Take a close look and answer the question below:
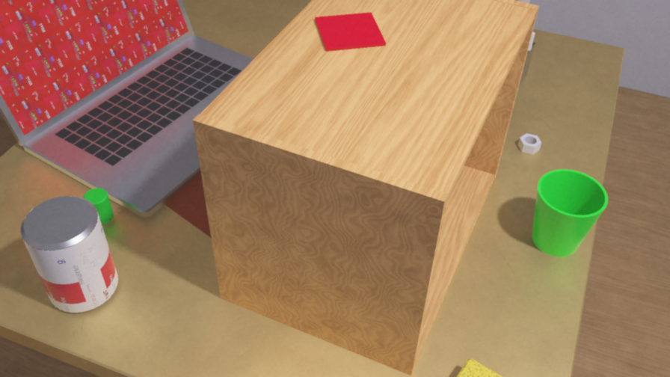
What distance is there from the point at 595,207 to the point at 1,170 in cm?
74.3

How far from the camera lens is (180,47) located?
1.08 meters

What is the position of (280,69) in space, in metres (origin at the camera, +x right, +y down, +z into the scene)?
(-0.051, -0.111, 0.632)

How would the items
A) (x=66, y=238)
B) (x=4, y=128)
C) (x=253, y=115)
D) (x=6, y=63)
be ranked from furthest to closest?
(x=4, y=128) → (x=6, y=63) → (x=66, y=238) → (x=253, y=115)

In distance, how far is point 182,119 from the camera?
37.48 inches

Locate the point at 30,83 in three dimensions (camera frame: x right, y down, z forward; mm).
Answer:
(-405, -139, 902)

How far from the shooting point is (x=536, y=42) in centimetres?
114.0

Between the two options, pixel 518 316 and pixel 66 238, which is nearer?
pixel 66 238

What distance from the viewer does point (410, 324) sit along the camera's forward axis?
2.060ft

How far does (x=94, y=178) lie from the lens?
0.86 metres

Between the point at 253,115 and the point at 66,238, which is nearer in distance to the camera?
the point at 253,115

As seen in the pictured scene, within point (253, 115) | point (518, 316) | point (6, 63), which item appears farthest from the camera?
point (6, 63)

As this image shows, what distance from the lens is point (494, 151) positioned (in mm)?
863

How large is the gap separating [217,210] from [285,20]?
0.61 m

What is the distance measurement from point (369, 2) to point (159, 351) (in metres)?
0.43

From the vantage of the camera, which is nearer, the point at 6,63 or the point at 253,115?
the point at 253,115

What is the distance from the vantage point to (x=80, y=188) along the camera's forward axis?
0.87 meters

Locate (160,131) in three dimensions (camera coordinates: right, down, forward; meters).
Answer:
(-0.240, -0.079, 0.932)

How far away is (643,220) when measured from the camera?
195.7 cm

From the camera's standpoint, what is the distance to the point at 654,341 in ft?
5.45

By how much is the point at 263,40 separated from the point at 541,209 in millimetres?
569

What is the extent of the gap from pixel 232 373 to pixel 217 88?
471mm

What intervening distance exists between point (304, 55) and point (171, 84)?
1.379 feet
